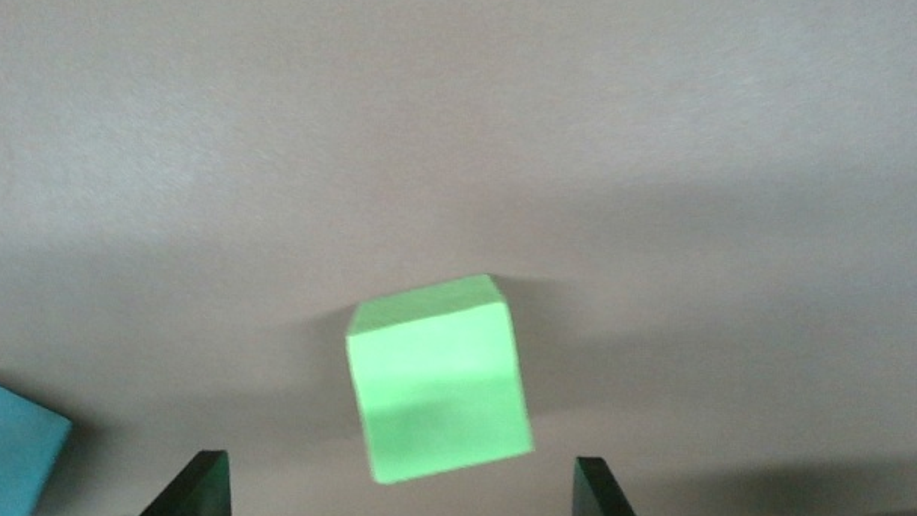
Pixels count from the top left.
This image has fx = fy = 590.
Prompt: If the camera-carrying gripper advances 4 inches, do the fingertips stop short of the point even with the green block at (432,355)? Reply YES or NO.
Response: NO

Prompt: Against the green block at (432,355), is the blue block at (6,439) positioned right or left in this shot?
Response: left

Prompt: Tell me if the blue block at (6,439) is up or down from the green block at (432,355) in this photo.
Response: down

